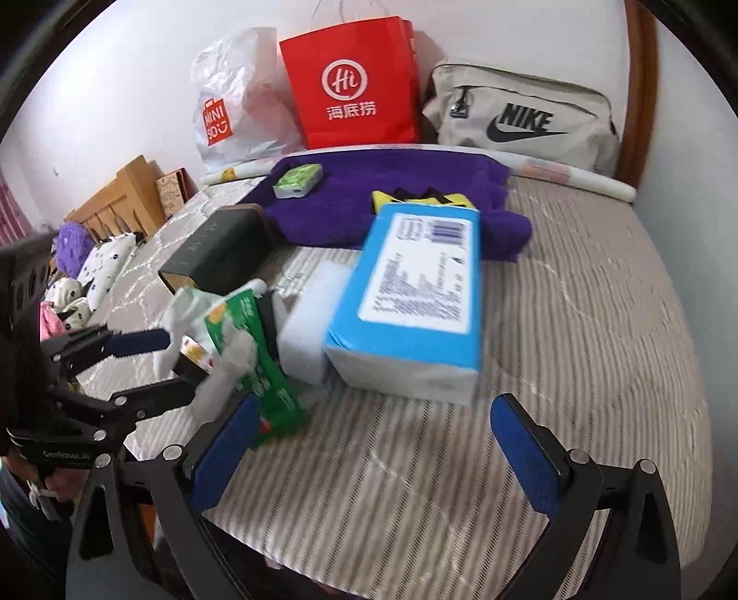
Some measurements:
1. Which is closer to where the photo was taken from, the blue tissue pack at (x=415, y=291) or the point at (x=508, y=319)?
The blue tissue pack at (x=415, y=291).
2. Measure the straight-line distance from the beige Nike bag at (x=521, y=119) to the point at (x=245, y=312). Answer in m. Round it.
Roughly 0.47 meters.
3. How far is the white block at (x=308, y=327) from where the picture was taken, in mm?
Roughly 172 millimeters.
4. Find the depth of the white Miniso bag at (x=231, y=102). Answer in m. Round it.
Roughly 0.38 meters.
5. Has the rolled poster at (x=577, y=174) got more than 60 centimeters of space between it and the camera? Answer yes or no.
No.
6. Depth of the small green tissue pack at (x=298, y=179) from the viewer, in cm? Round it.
Roughly 38 centimeters.
